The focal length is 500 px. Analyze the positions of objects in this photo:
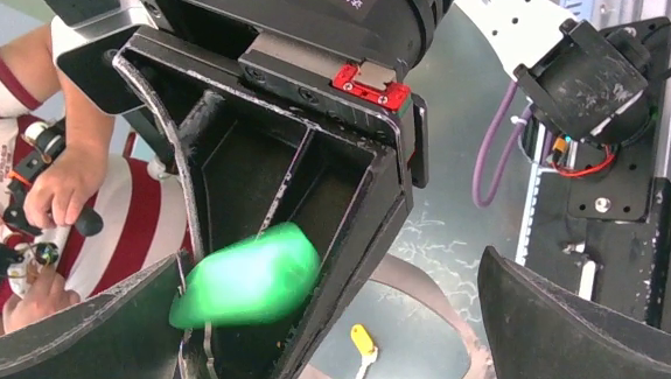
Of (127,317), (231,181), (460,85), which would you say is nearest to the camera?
(127,317)

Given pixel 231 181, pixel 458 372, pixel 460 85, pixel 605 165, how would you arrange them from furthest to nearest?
pixel 460 85 → pixel 458 372 → pixel 605 165 → pixel 231 181

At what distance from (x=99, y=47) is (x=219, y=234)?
0.335ft

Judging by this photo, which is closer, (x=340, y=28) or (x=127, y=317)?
(x=127, y=317)

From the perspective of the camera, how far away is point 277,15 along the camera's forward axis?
5.48 inches

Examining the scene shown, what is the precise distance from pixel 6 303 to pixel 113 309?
35.30 inches

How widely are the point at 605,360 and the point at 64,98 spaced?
929mm

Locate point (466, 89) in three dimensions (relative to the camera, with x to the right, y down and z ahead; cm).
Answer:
(16.4, -12.6, 63.4)

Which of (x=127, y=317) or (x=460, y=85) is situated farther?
(x=460, y=85)

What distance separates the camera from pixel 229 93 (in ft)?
0.478

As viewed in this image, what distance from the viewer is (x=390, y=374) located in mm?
600

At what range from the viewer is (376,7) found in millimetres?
155

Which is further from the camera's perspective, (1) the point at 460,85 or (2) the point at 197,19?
(1) the point at 460,85

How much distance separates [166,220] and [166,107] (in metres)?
0.914

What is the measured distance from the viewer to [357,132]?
0.132 meters

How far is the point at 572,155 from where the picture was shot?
506mm

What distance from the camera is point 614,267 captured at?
0.450 meters

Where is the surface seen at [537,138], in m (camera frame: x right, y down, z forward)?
(0.220, -0.056, 0.546)

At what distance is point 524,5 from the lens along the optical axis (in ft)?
1.289

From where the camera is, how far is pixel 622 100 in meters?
0.381

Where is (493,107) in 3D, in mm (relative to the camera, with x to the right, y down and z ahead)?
(187, -96, 596)

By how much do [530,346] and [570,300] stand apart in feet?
0.045

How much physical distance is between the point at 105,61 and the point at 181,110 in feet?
0.211
